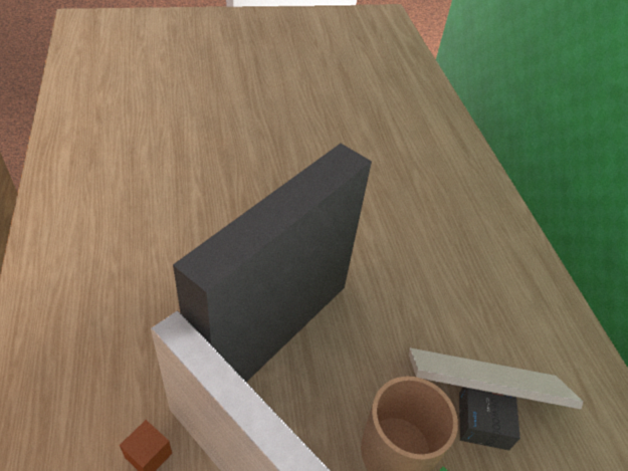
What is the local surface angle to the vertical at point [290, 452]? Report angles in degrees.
90°

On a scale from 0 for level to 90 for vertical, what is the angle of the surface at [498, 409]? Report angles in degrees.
0°

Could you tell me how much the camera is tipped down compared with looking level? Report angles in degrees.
48°

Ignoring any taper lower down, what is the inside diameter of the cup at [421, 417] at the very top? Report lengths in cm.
6.7 centimeters

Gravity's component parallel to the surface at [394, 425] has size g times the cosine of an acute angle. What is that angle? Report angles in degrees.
90°

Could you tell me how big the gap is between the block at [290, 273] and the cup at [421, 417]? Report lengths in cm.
12.2 centimeters

